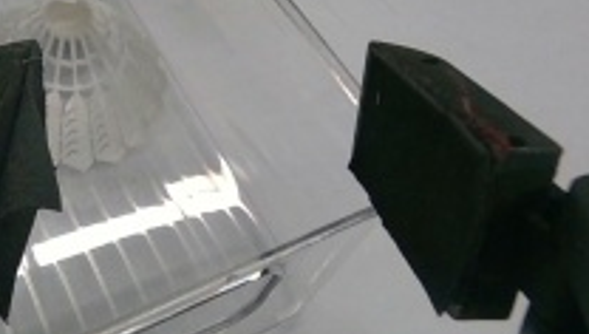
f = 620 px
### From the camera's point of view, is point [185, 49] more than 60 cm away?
No.

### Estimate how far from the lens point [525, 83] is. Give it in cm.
~30.8 cm.

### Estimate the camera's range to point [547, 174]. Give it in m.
~0.087 m.

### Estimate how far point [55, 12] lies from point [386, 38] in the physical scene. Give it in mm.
~155 mm.

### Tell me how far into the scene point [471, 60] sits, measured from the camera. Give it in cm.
~30.7 cm.

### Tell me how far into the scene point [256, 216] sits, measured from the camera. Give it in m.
~0.223 m.

